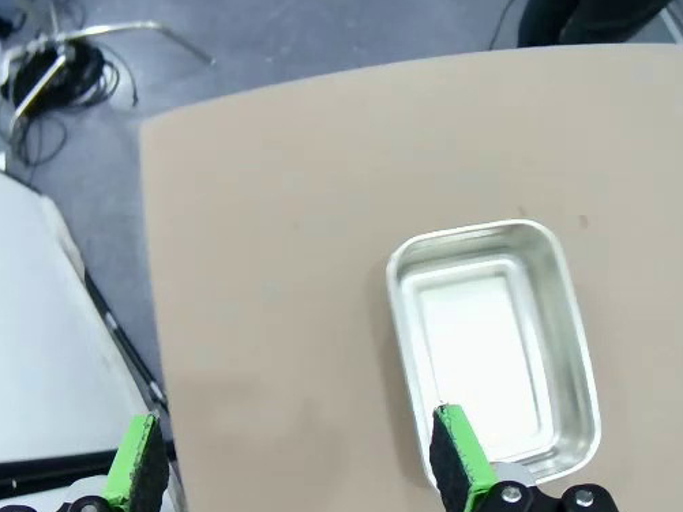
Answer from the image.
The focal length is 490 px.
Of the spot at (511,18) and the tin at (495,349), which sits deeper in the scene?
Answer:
the spot at (511,18)
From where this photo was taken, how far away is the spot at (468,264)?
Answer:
about 0.394 m
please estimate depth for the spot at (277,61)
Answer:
about 1.619 m
